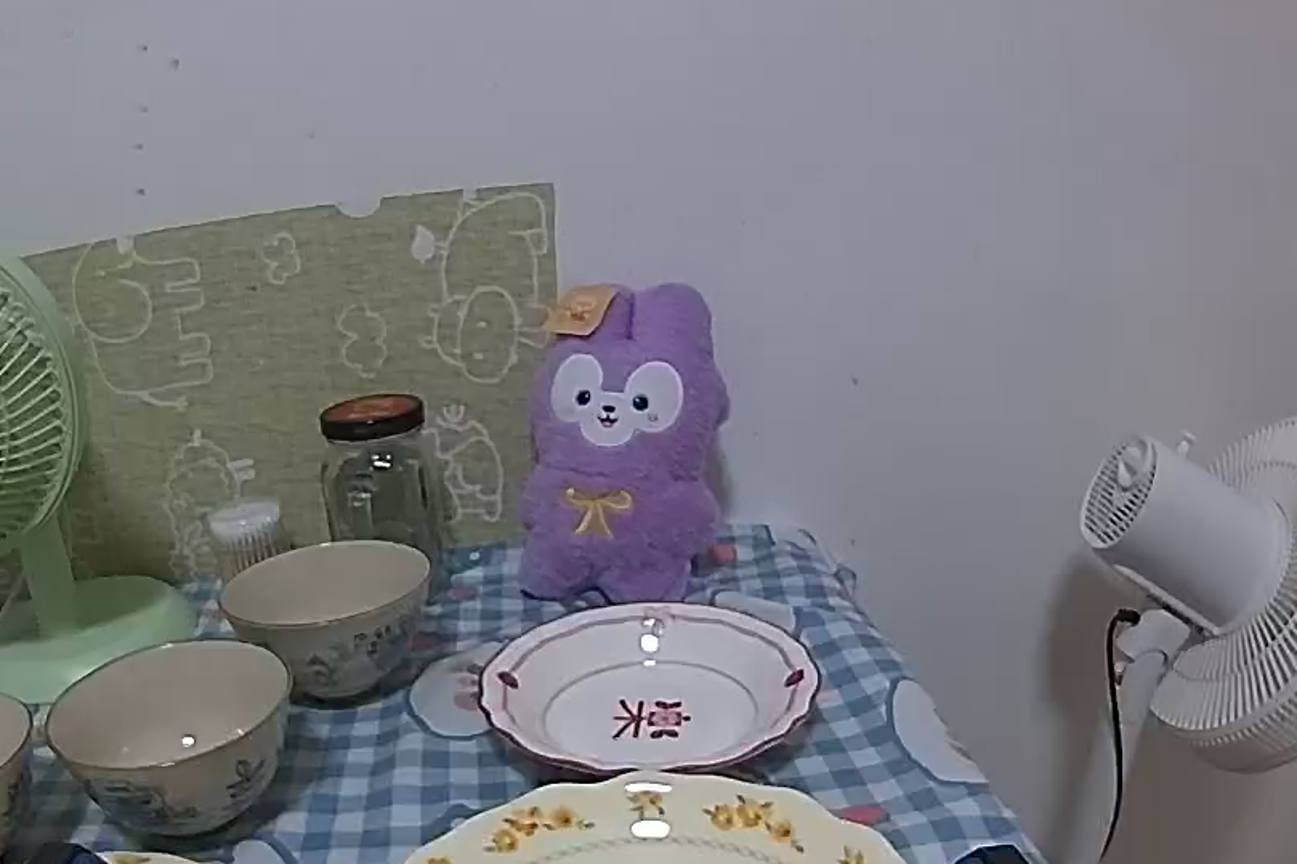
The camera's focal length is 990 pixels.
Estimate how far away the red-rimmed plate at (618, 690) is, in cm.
52.0
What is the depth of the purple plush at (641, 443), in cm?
67.3
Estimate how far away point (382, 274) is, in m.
0.697
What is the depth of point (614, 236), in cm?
69.3
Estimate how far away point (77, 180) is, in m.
0.649
